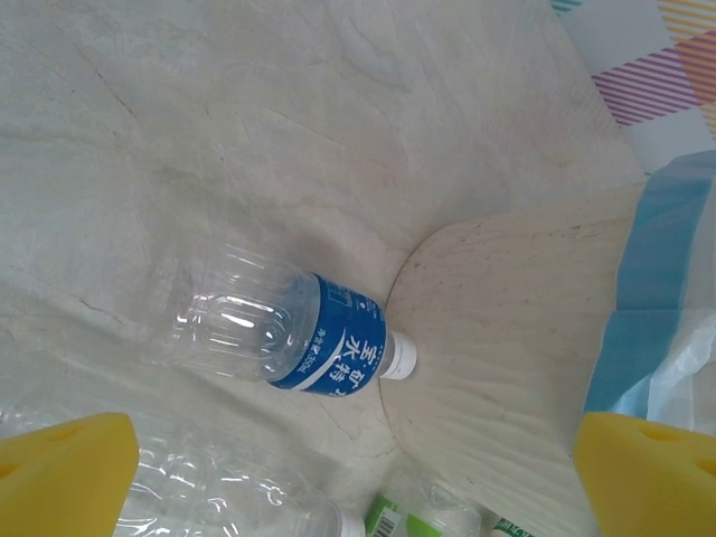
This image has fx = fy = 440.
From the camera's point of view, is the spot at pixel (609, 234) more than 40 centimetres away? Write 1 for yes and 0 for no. 0
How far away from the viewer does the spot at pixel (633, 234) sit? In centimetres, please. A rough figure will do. Approximately 19 centimetres
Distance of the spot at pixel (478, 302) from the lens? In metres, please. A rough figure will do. Approximately 0.25 metres
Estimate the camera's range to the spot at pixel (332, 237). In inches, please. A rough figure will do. Approximately 12 inches
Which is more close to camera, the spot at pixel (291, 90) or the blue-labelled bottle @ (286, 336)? The blue-labelled bottle @ (286, 336)
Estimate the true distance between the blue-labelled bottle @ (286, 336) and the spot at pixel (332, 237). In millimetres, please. Approximately 98 millimetres
